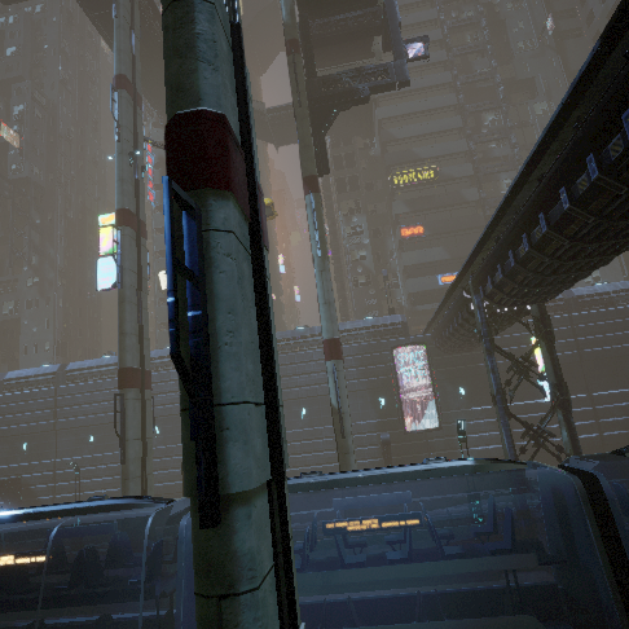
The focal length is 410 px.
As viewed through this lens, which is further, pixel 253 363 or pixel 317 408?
pixel 317 408

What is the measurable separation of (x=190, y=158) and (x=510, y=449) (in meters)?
17.5

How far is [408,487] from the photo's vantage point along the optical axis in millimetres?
29933

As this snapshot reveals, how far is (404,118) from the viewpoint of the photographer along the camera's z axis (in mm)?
48305

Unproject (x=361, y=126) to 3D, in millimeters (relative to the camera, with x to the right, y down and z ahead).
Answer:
(5268, -20855, 46796)

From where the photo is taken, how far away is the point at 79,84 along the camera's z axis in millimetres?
69579

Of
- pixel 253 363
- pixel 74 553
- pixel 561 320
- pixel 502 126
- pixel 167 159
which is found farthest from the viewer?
pixel 502 126

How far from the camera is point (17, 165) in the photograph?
184ft

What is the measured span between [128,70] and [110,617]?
2881 centimetres

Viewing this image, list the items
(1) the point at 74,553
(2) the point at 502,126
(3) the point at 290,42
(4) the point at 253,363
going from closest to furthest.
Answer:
(4) the point at 253,363 → (3) the point at 290,42 → (1) the point at 74,553 → (2) the point at 502,126

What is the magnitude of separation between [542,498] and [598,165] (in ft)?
24.5

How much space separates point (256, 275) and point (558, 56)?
6212 cm

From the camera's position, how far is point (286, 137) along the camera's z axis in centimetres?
4810

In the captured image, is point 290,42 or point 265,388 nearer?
point 265,388

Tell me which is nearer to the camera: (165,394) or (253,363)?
(253,363)

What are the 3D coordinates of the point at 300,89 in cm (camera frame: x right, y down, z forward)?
(-76, -1269, 2397)

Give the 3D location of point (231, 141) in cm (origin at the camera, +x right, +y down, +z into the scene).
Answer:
(-108, -222, 544)

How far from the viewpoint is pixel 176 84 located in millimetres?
5407

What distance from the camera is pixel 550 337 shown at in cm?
1808

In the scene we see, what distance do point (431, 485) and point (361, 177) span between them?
34997mm

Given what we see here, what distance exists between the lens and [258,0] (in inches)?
2465

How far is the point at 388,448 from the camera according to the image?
29.4 m

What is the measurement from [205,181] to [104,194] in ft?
256
